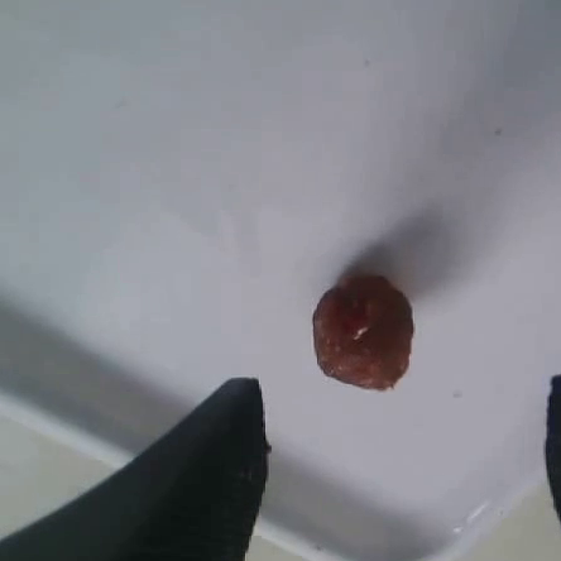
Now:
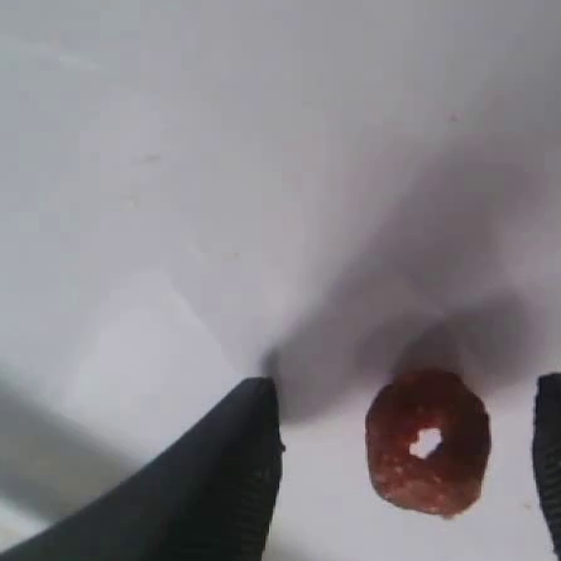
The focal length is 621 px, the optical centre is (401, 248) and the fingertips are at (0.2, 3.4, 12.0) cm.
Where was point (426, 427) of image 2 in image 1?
[360, 316]
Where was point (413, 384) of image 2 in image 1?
[350, 285]
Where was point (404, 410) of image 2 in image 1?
[343, 305]
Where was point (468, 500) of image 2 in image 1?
[397, 374]
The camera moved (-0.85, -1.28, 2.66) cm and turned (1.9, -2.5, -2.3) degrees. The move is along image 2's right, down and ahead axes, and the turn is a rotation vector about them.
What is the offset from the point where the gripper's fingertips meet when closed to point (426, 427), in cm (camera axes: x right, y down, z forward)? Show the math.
Same point in image 1: (360, 316)
Lens distortion: small
Corrected for the turn = (360, 316) rotated by (-1.9, 2.5, 2.3) degrees = (384, 336)
Parallax in y = 336 − 427 = -91 px
Pixels from centre = 336 − 248 = 88 px
Depth = (focal length × move down − pixels from centre × move ahead) ÷ parallax = (621 × (-1.28) − 88 × 2.66) ÷ (-91) = (-794.88 − 234.08) ÷ (-91) = -1028.96 ÷ (-91) = 11.3 cm
Right of the camera = (x − centre x) × depth ÷ focal length = (426 − 401) × 11.3 ÷ 621 = 0.5 cm
Down from the camera = (y − centre y) × depth ÷ focal length = (427 − 248) × 11.3 ÷ 621 = 3.3 cm
Offset = (right, down, depth) − fingertips = (0.5, 3.3, 11.3) − (0.2, 3.4, 12.0) = (0.3, -0.1, -0.7) cm
Between the fingers? yes
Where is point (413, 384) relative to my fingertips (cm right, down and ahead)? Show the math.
Same point in image 1: (350, 285)
Lens distortion: small
Corrected for the turn = (350, 285) rotated by (-1.9, 2.5, 2.3) degrees = (375, 304)
Parallax in y = 304 − 384 = -80 px
Pixels from centre = 304 − 248 = 56 px
Depth = (focal length × move down − pixels from centre × move ahead) ÷ parallax = (621 × (-1.28) − 56 × 2.66) ÷ (-80) = (-794.88 − 148.96) ÷ (-80) = -943.84 ÷ (-80) = 11.8 cm
Right of the camera = (x − centre x) × depth ÷ focal length = (413 − 401) × 11.8 ÷ 621 = 0.2 cm
Down from the camera = (y − centre y) × depth ÷ focal length = (384 − 248) × 11.8 ÷ 621 = 2.6 cm
Offset = (right, down, depth) − fingertips = (0.2, 2.6, 11.8) − (0.2, 3.4, 12.0) = (0.0, -0.8, -0.2) cm
Between the fingers? yes
